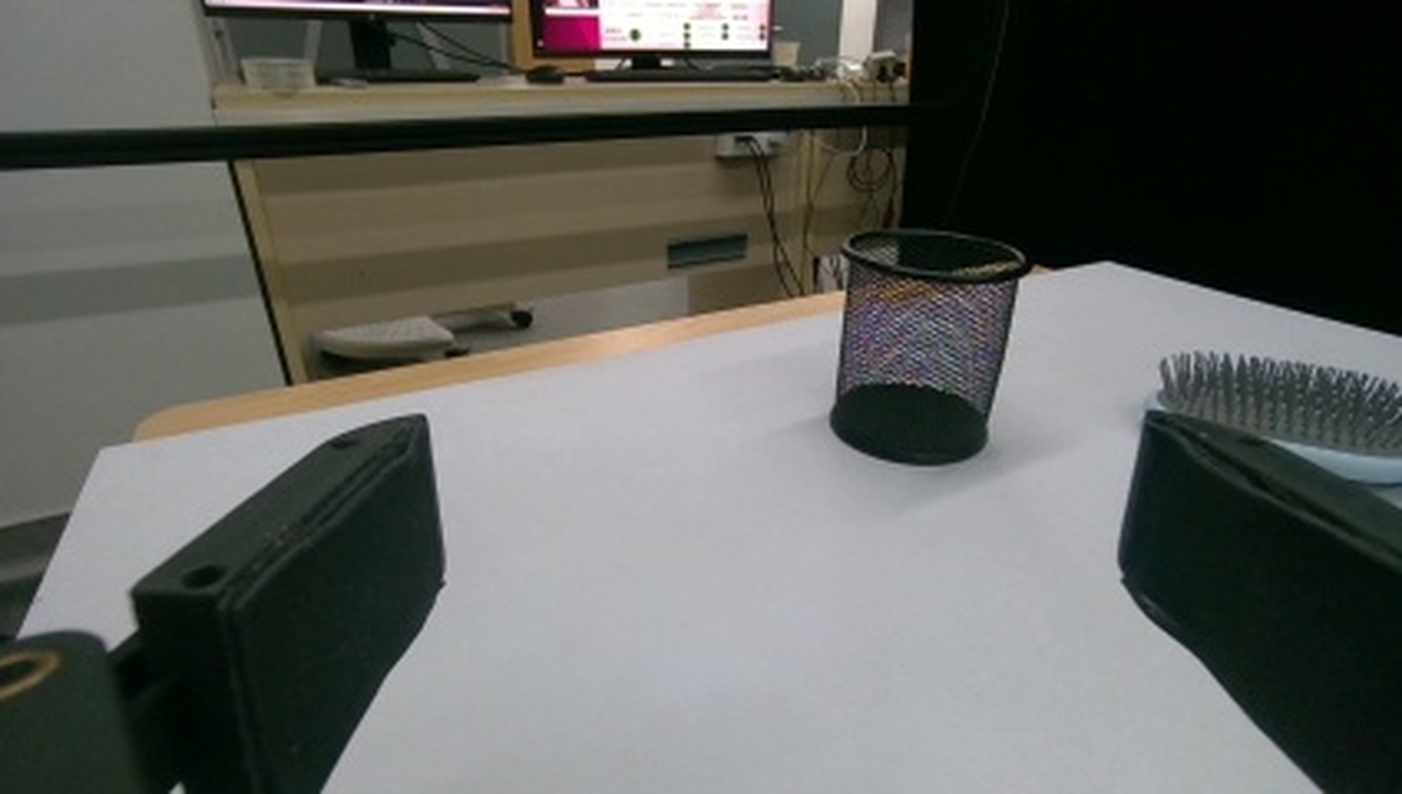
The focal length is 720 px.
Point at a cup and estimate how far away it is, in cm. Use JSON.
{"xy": [930, 279], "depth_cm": 31.4}
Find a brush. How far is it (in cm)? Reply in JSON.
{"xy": [1327, 408], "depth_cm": 37.4}
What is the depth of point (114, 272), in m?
1.141
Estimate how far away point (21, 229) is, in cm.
107.2
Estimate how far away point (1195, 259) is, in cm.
134.8
